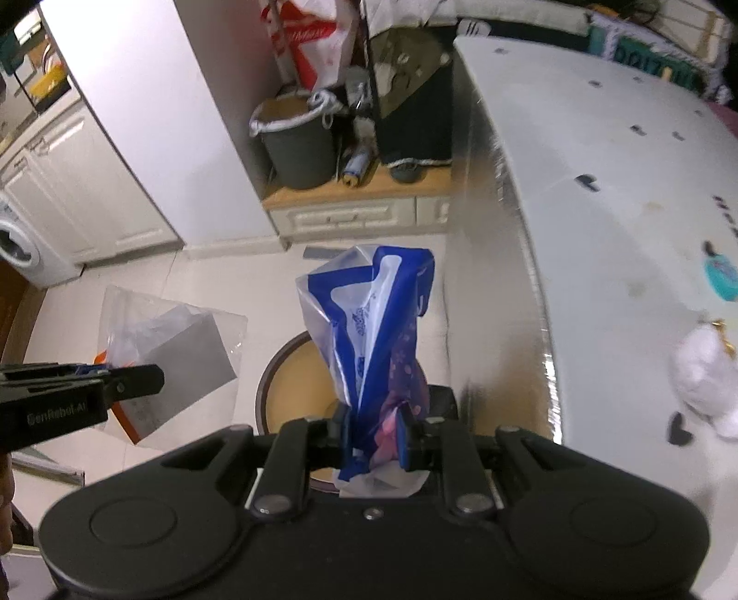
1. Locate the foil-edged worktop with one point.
(600, 231)
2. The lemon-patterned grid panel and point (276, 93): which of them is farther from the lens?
Lemon-patterned grid panel not visible.
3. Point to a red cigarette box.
Not found.
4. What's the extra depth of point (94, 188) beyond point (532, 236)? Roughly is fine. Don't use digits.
Six hundred sixty-two millimetres.
